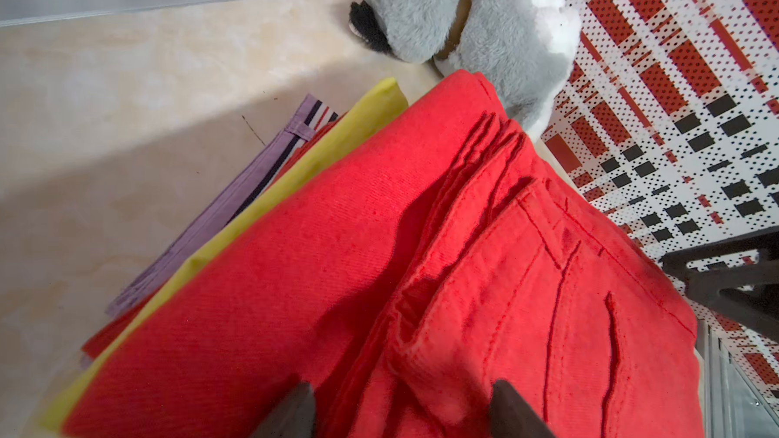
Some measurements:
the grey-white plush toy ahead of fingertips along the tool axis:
28 centimeters
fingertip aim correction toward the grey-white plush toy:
Right by 9 centimeters, up by 13 centimeters
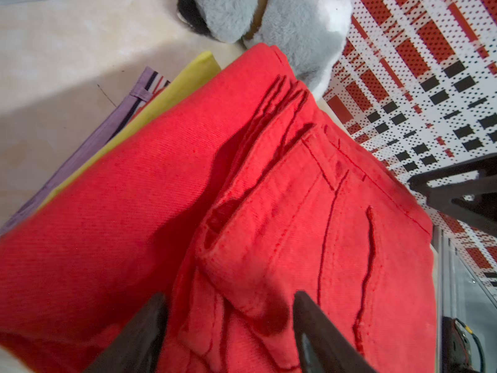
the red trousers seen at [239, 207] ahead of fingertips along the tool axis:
3 centimeters
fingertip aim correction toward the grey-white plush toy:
Right by 10 centimeters, up by 14 centimeters
